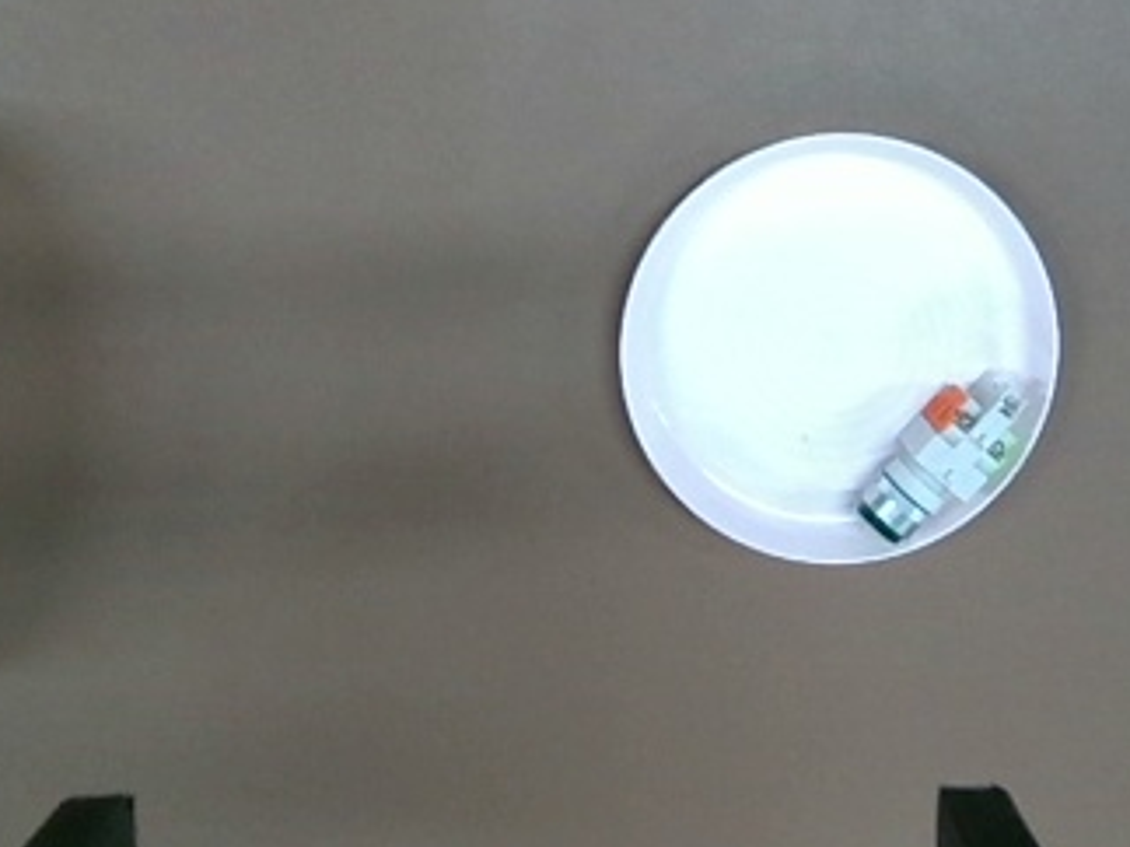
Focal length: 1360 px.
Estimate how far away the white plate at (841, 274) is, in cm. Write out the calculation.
Physical span ≈ 18.6 cm
Edges: (620, 348), (1058, 348)
Apparent span = 1058 − 620 = 438 px
Depth = focal length × physical span ÷ apparent span = 1360 × 18.6 ÷ 438 = 57.8 cm
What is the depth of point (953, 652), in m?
0.607
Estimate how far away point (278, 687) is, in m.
0.618
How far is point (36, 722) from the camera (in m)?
0.623
